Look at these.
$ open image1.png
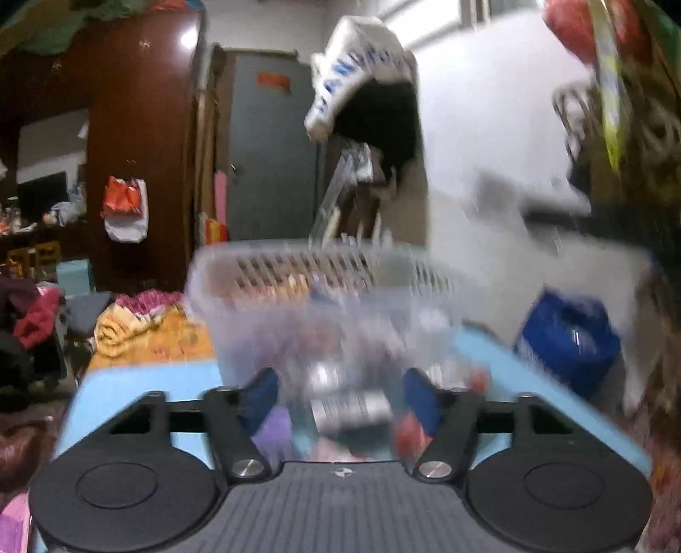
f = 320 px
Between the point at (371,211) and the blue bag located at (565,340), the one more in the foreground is the blue bag located at (565,340).
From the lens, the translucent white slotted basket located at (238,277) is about 366 millimetres away.
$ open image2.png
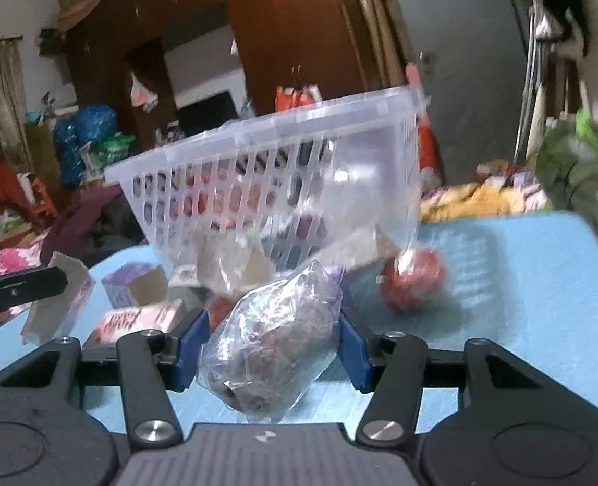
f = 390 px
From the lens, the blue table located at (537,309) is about 199 millimetres away.
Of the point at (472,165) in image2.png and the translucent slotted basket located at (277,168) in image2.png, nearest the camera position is the translucent slotted basket located at (277,168) in image2.png.
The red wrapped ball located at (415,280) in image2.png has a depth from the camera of 221 millimetres.
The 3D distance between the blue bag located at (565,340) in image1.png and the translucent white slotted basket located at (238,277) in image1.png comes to 654 millimetres.
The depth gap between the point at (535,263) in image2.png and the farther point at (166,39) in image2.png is 2498 millimetres.
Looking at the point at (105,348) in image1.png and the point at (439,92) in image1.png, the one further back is the point at (439,92) in image1.png.
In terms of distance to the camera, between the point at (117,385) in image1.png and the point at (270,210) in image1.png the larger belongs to the point at (270,210) in image1.png.
